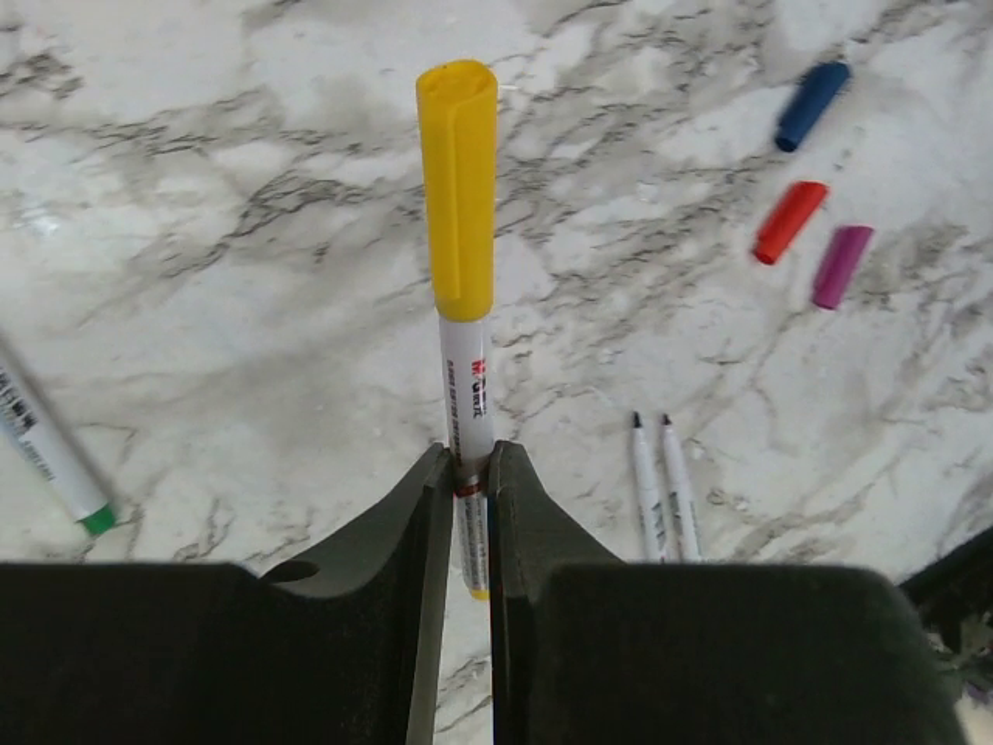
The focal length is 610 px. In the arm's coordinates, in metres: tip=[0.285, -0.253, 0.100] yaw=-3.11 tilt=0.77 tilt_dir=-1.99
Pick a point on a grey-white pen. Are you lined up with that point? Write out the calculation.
Grey-white pen: at (474, 390)
Where the gripper would land, going straight down: (392, 390)
Offset right in the picture ≈ -0.007 m (as if seen from straight overhead; perspective puts the point's pixel right of the landing spot)
Offset up in the picture ≈ 0.021 m
Picture right, in the arm's axes = (cos(yaw), sin(yaw)) = (cos(-3.11), sin(-3.11)) = (-1.000, -0.032)
Picture up, in the arm's axes = (-sin(yaw), cos(yaw)) = (0.032, -1.000)
Move = offset right × picture right + offset up × picture up = -0.007 × (-1.000, -0.032) + 0.021 × (0.032, -1.000) = (0.008, -0.021) m
Target = tip + move = (0.285, -0.253) + (0.008, -0.021) = (0.293, -0.274) m
Length of the move = √(0.008² + (-0.021)²) = 0.022 m
Lined up (within 0.02 m)? 0.022 ≥ 0.02, so no
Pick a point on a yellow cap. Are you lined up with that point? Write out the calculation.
Yellow cap: at (458, 187)
Where the gripper would land, going straight down: (392, 390)
Offset right in the picture ≈ -0.016 m (as if seen from straight overhead; perspective puts the point's pixel right of the landing spot)
Offset up in the picture ≈ 0.059 m
Picture right, in the arm's axes = (cos(yaw), sin(yaw)) = (cos(-3.11), sin(-3.11)) = (-1.000, -0.032)
Picture up, in the arm's axes = (-sin(yaw), cos(yaw)) = (0.032, -1.000)
Move = offset right × picture right + offset up × picture up = -0.016 × (-1.000, -0.032) + 0.059 × (0.032, -1.000) = (0.018, -0.058) m
Target = tip + move = (0.285, -0.253) + (0.018, -0.058) = (0.303, -0.311) m
Length of the move = √(0.018² + (-0.058)²) = 0.061 m
Lined up (within 0.02 m)? 0.061 ≥ 0.02, so no
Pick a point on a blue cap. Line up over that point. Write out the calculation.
Blue cap: at (810, 104)
Where the gripper would land, going straight down: (392, 390)
Offset right in the picture ≈ 0.180 m
Offset up in the picture ≈ 0.111 m
Picture right, in the arm's axes = (cos(yaw), sin(yaw)) = (cos(-3.11), sin(-3.11)) = (-1.000, -0.032)
Picture up, in the arm's axes = (-sin(yaw), cos(yaw)) = (0.032, -1.000)
Move = offset right × picture right + offset up × picture up = 0.180 × (-1.000, -0.032) + 0.111 × (0.032, -1.000) = (-0.176, -0.117) m
Target = tip + move = (0.285, -0.253) + (-0.176, -0.117) = (0.109, -0.370) m
Length of the move = √((-0.176)² + (-0.117)²) = 0.211 m
Lined up before the move (within 0.02 m)? 0.211 ≥ 0.02, so no
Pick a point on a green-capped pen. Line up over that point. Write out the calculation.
Green-capped pen: at (50, 457)
Where the gripper would land, going straight down: (392, 390)
Offset right in the picture ≈ -0.105 m
Offset up in the picture ≈ -0.010 m
Picture right, in the arm's axes = (cos(yaw), sin(yaw)) = (cos(-3.11), sin(-3.11)) = (-1.000, -0.032)
Picture up, in the arm's axes = (-sin(yaw), cos(yaw)) = (0.032, -1.000)
Move = offset right × picture right + offset up × picture up = -0.105 × (-1.000, -0.032) + (-0.010) × (0.032, -1.000) = (0.105, 0.013) m
Target = tip + move = (0.285, -0.253) + (0.105, 0.013) = (0.390, -0.240) m
Length of the move = √(0.105² + 0.013²) = 0.106 m
Lined up before the move (within 0.02 m)? 0.106 ≥ 0.02, so no
